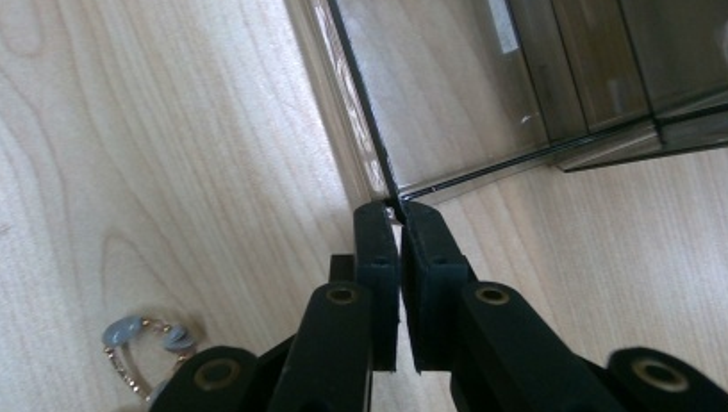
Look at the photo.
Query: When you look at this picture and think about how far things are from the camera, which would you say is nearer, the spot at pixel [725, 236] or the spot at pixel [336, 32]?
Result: The spot at pixel [336, 32]
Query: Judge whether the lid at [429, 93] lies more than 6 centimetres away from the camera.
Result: Yes
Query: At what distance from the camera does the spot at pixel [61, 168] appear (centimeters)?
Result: Approx. 10.7 centimetres
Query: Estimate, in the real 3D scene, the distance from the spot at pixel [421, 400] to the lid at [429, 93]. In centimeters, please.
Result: Approx. 10.1 centimetres
